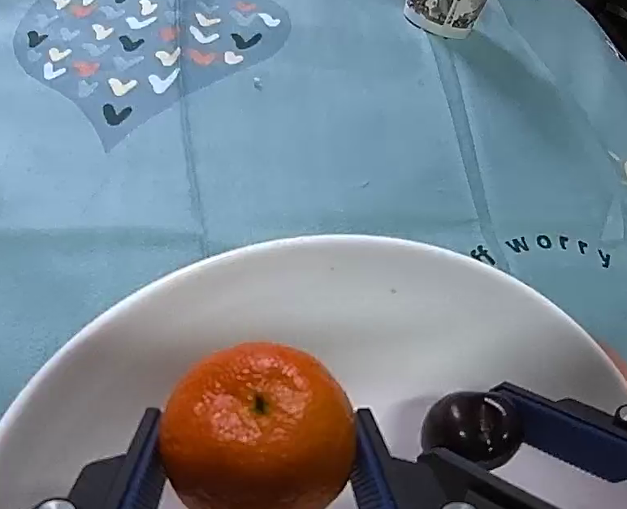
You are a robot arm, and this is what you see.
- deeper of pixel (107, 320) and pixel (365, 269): pixel (365, 269)
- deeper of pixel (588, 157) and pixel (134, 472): pixel (588, 157)
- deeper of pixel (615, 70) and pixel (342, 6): pixel (615, 70)
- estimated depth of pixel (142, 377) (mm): 139
